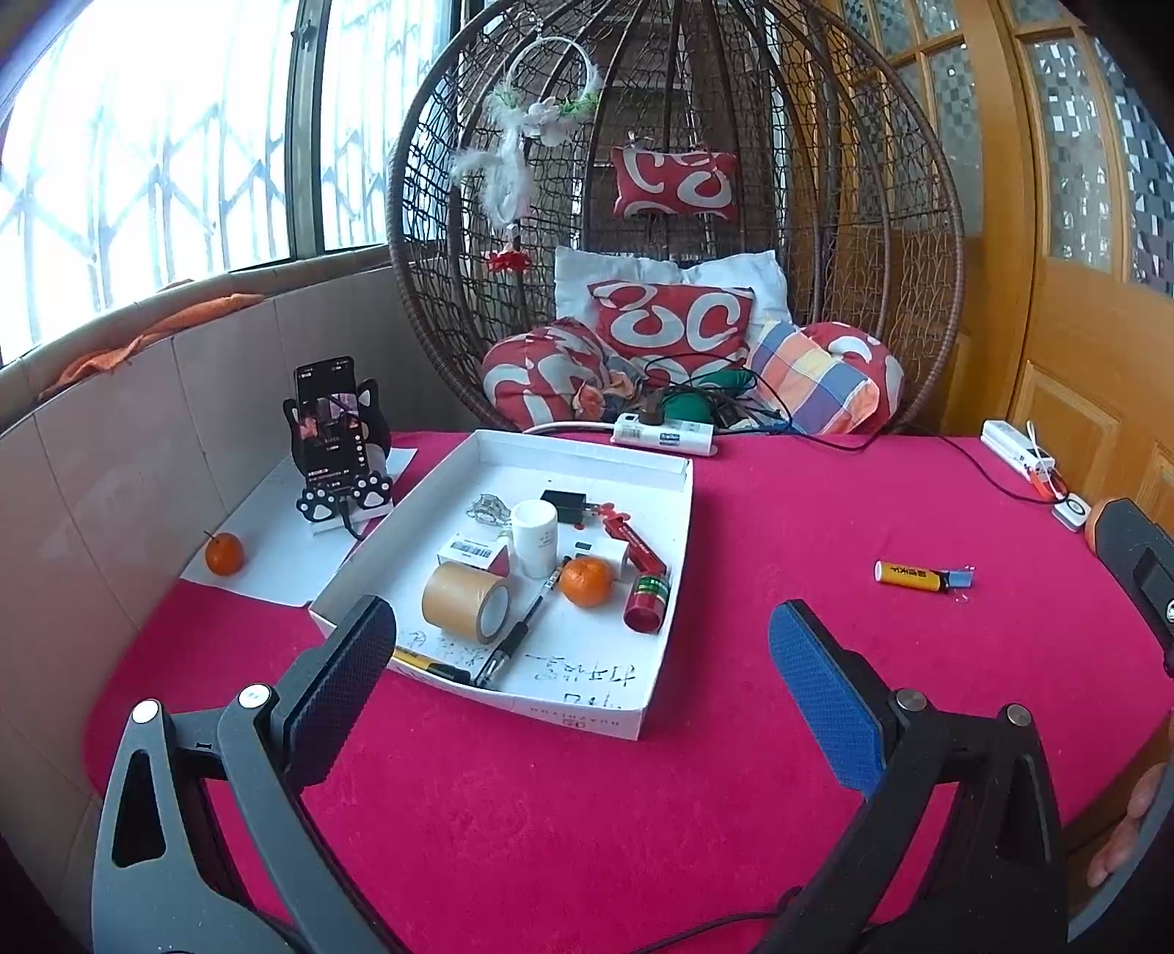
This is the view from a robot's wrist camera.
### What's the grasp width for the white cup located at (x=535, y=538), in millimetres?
Around 39 millimetres, I'd say.

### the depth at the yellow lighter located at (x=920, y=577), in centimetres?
Roughly 31.9 centimetres from the viewpoint.

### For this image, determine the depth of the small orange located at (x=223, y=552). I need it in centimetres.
It's roughly 34.1 centimetres from the lens.

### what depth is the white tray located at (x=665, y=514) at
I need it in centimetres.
Its depth is about 44.3 centimetres.

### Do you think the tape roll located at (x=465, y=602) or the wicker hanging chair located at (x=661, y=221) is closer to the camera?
Pretty sure it's the tape roll.

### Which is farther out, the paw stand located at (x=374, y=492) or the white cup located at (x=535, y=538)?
The more distant is the paw stand.

